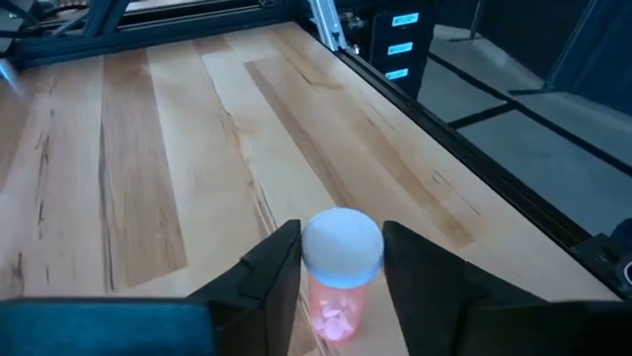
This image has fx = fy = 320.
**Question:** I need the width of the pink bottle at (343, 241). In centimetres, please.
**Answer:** ~2.1 centimetres

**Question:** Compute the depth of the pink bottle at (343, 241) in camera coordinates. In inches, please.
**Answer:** ~3.9 inches

